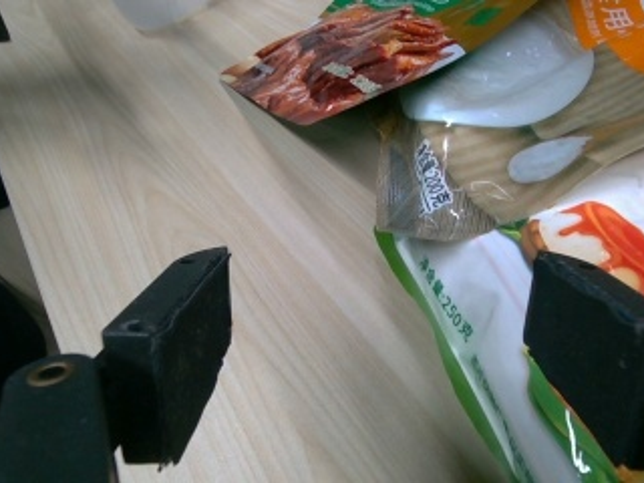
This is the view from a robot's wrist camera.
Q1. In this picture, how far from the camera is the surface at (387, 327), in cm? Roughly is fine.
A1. 17 centimetres

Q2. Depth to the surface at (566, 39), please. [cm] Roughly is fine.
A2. 19 centimetres

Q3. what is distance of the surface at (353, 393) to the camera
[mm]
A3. 158 millimetres

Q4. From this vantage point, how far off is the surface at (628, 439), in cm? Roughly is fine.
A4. 7 centimetres

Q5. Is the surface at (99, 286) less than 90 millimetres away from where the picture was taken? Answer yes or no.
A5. No

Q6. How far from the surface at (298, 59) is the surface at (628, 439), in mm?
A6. 227 millimetres

